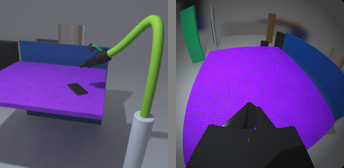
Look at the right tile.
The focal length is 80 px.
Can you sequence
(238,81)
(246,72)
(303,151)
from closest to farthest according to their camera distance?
(303,151) → (238,81) → (246,72)

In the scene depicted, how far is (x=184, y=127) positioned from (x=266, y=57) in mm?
608

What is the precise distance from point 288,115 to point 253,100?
145mm

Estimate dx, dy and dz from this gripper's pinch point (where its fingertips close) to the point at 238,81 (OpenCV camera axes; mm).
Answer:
(-86, -51, 226)

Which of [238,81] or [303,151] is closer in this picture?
[303,151]

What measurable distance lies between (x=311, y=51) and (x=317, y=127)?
0.47m

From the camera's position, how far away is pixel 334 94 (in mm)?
299

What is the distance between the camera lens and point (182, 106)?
69.9 cm

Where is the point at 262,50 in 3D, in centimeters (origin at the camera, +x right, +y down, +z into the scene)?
(2.2, -29.5, 62.0)

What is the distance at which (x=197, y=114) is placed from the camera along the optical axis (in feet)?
0.66

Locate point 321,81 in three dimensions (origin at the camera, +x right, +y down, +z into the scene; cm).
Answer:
(41.0, -1.6, 39.2)

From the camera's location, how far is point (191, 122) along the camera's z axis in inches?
6.86

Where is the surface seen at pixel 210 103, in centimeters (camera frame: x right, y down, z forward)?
(-18.9, 7.8, 24.5)

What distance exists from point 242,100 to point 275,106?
128mm

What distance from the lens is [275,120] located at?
240 mm

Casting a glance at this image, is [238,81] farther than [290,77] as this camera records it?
No

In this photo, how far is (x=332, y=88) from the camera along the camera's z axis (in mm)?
309

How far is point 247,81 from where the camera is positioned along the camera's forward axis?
0.35 m

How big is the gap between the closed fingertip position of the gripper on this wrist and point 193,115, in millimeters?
265

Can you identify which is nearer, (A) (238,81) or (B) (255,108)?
(B) (255,108)

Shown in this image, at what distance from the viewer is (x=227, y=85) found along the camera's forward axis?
320mm

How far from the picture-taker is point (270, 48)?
0.67m

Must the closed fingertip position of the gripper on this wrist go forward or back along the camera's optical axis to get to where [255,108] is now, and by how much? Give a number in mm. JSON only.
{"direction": "forward", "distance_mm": 139}

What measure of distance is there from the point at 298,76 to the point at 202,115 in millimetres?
521

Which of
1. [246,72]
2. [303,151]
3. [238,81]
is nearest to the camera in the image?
[303,151]

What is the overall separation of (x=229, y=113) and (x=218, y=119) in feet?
0.16

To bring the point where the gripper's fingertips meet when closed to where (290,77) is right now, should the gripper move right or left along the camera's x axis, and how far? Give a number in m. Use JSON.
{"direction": "right", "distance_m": 0.185}
